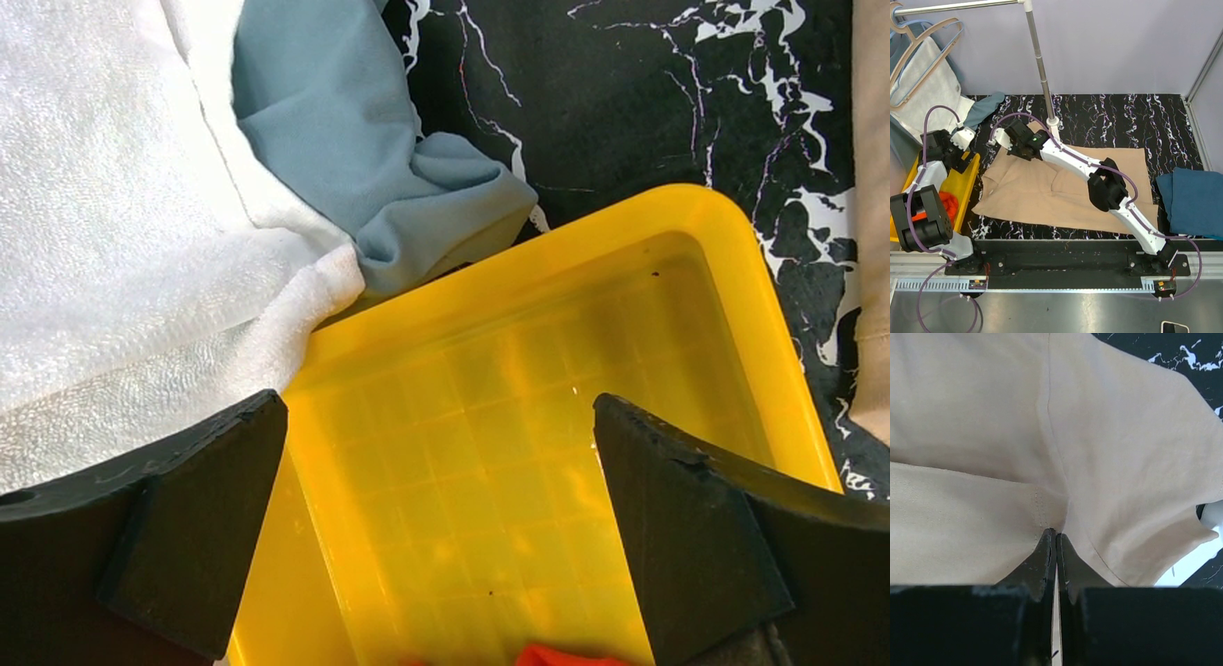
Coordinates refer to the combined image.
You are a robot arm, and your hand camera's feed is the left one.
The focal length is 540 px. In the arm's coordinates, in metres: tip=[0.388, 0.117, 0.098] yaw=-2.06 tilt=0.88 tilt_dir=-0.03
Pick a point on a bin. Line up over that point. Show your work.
Bin: at (627, 222)
Where the gripper would land: (536, 370)
Error right in the image ≈ 0.044 m
Error up in the image ≈ 0.052 m
Image right, in the arm's axes = (cos(yaw), sin(yaw)) = (cos(-2.06), sin(-2.06)) = (-0.470, -0.883)
Image up, in the arm's axes = (-sin(yaw), cos(yaw)) = (0.883, -0.470)
Move = error right · image right + error up · image up = 0.044 · (-0.470, -0.883) + 0.052 · (0.883, -0.470) = (0.025, -0.063) m
Target = tip + move = (0.388, 0.117) + (0.025, -0.063) = (0.413, 0.054) m
Length of the move = √(0.025² + (-0.063)²) = 0.068 m
Lined up before the move (within 0.02 m)? 0.068 ≥ 0.02, so no
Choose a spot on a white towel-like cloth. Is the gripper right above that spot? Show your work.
White towel-like cloth: at (125, 236)
Where the gripper would land: (536, 370)
Error right in the image ≈ -0.143 m
Error up in the image ≈ 0.052 m
Image right, in the arm's axes = (cos(yaw), sin(yaw)) = (cos(-2.06), sin(-2.06)) = (-0.470, -0.883)
Image up, in the arm's axes = (-sin(yaw), cos(yaw)) = (0.883, -0.470)
Move = error right · image right + error up · image up = -0.143 · (-0.470, -0.883) + 0.052 · (0.883, -0.470) = (0.113, 0.102) m
Target = tip + move = (0.388, 0.117) + (0.113, 0.102) = (0.501, 0.219) m
Length of the move = √(0.113² + 0.102²) = 0.152 m
Lined up (within 0.02 m)? 0.152 ≥ 0.02, so no
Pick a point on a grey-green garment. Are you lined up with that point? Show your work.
Grey-green garment: at (347, 124)
Where the gripper would land: (536, 370)
Error right in the image ≈ -0.056 m
Error up in the image ≈ 0.092 m
Image right, in the arm's axes = (cos(yaw), sin(yaw)) = (cos(-2.06), sin(-2.06)) = (-0.470, -0.883)
Image up, in the arm's axes = (-sin(yaw), cos(yaw)) = (0.883, -0.470)
Move = error right · image right + error up · image up = -0.056 · (-0.470, -0.883) + 0.092 · (0.883, -0.470) = (0.108, 0.006) m
Target = tip + move = (0.388, 0.117) + (0.108, 0.006) = (0.496, 0.123) m
Length of the move = √(0.108² + 0.006²) = 0.108 m
Lined up (within 0.02 m)? 0.108 ≥ 0.02, so no
